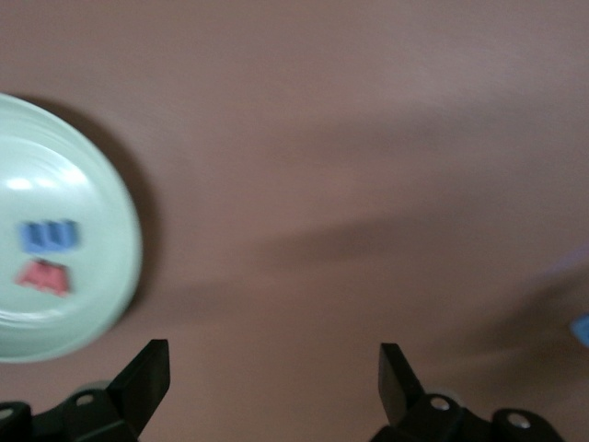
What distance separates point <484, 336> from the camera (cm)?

33.7 cm

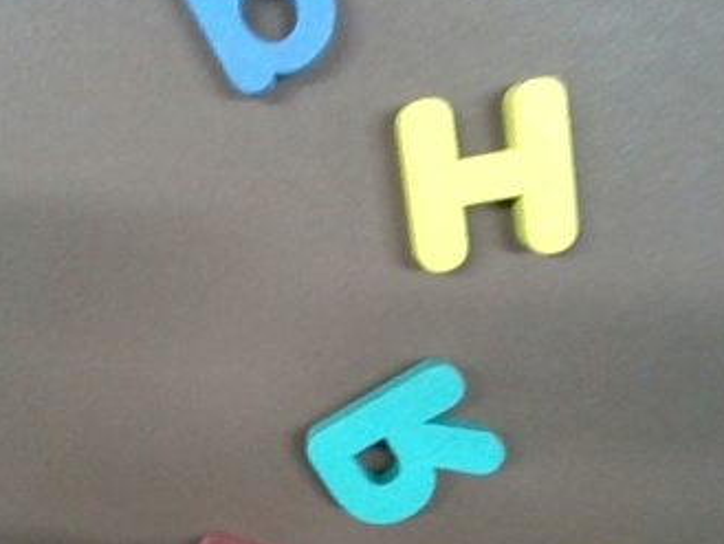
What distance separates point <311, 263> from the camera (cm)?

17.1 cm

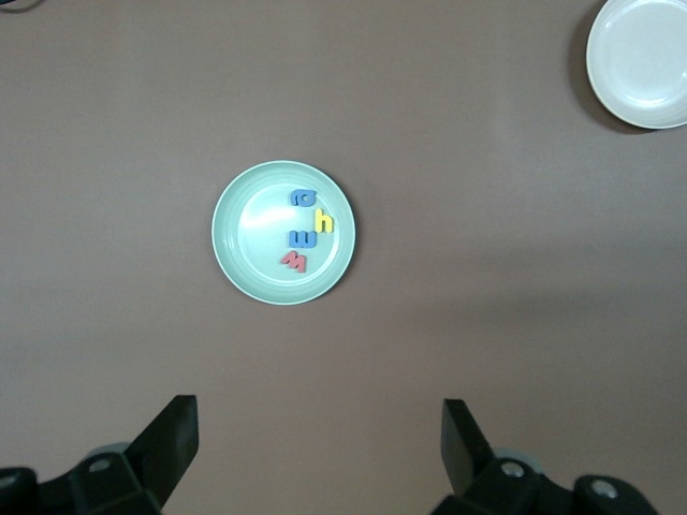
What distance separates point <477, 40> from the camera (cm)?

57.0 cm

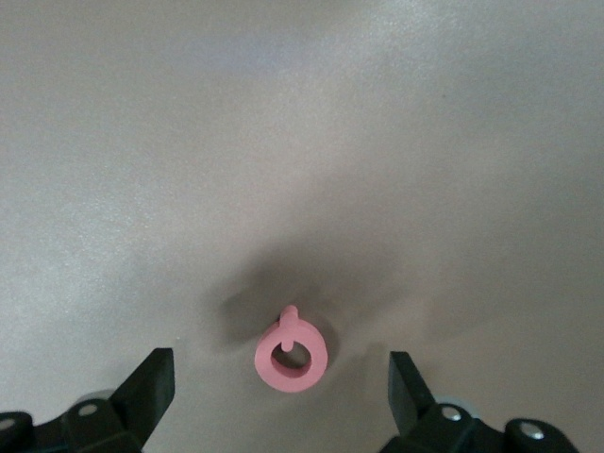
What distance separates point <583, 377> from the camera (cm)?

17.3 cm

